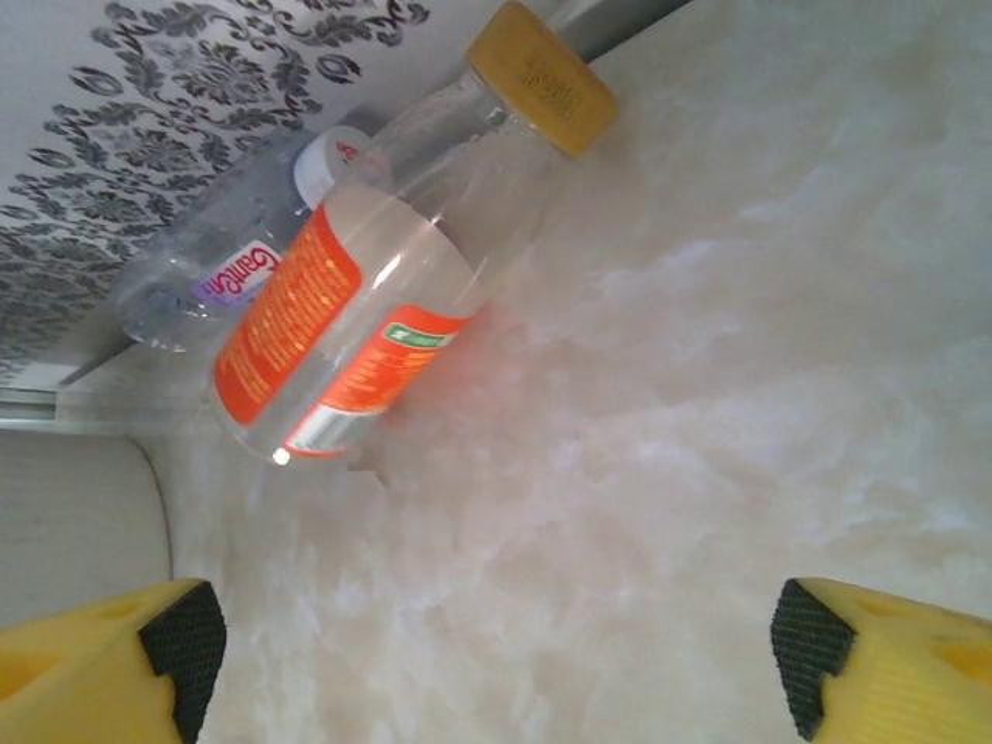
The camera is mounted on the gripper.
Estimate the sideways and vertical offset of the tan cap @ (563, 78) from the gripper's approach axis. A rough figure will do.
Right by 18 mm and up by 74 mm

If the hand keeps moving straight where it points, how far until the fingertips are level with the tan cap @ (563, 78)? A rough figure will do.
110 mm

